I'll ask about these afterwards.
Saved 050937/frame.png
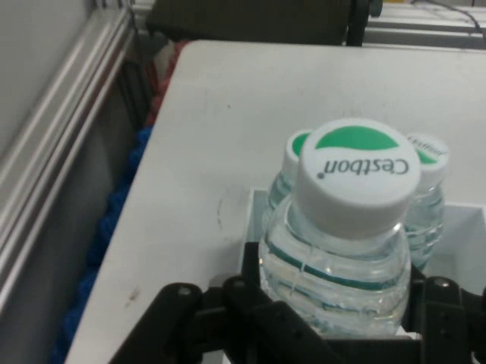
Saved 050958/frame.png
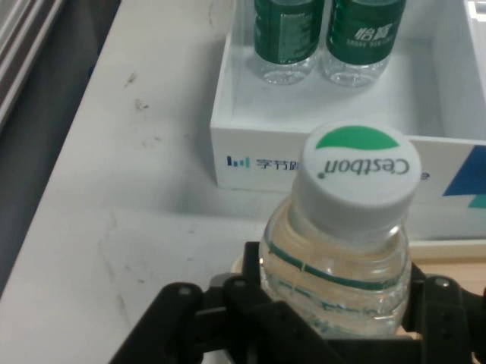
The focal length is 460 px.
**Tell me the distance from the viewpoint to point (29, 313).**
Approximately 33 centimetres

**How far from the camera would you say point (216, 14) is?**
Approximately 51 centimetres

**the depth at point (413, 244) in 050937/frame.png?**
Approximately 31 centimetres

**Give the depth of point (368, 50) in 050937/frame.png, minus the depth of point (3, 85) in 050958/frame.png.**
10 centimetres

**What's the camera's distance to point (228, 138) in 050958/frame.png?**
Approximately 33 centimetres

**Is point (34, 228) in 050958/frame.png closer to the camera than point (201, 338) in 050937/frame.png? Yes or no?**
No

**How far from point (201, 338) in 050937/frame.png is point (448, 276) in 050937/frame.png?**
Approximately 36 centimetres

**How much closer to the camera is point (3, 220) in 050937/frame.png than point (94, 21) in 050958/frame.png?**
43 centimetres

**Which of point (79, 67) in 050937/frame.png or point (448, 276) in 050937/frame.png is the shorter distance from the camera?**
Point (448, 276) in 050937/frame.png

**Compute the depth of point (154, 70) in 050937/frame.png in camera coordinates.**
Approximately 102 centimetres

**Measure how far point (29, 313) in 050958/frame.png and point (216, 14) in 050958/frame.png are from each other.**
Approximately 35 centimetres

